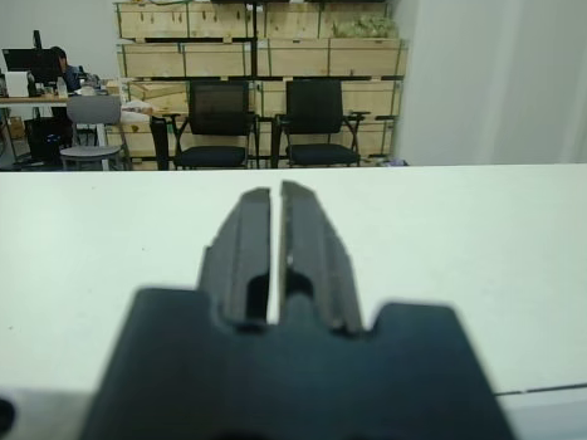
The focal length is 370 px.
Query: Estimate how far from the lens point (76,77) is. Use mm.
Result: It's 2799 mm away.
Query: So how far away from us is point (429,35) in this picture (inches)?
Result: Point (429,35) sits about 86.1 in away.
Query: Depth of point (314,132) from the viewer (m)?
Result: The depth is 2.331 m.
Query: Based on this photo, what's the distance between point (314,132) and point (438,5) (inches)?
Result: Somewhere around 37.4 in.
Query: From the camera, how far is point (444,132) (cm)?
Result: Approximately 230.5 cm.
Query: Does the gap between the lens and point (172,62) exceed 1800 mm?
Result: yes
